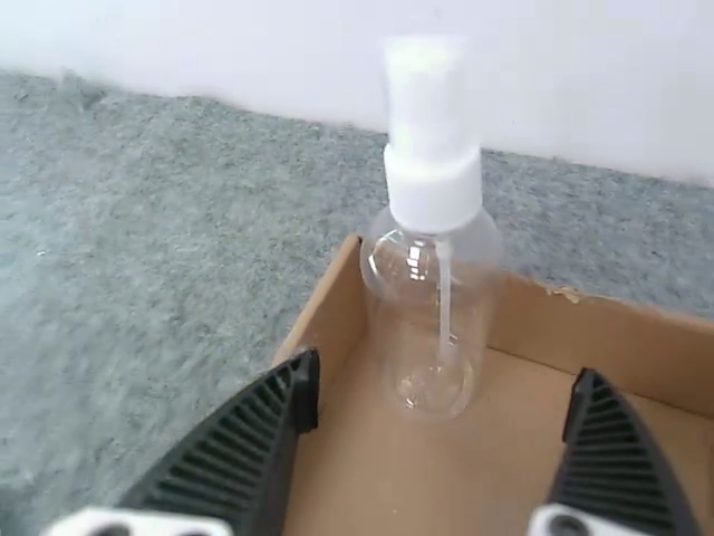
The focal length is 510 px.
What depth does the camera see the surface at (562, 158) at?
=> 37.1 centimetres
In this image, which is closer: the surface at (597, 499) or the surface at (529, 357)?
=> the surface at (597, 499)
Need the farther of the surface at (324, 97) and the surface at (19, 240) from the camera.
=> the surface at (324, 97)
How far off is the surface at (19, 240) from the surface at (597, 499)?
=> 39.7 centimetres
